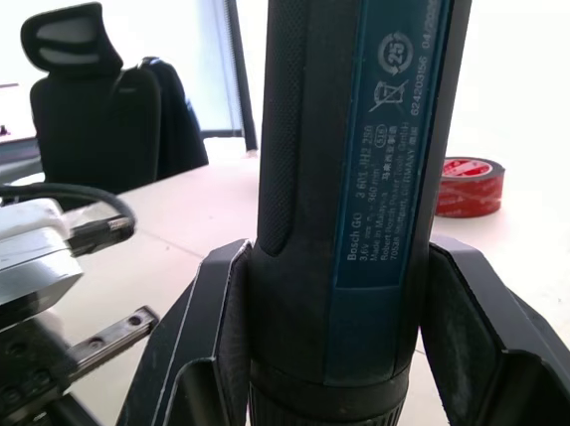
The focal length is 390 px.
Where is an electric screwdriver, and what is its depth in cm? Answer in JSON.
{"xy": [361, 73], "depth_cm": 6.0}
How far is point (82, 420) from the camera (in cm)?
14.2
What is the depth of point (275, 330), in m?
0.08
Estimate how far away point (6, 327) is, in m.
0.11
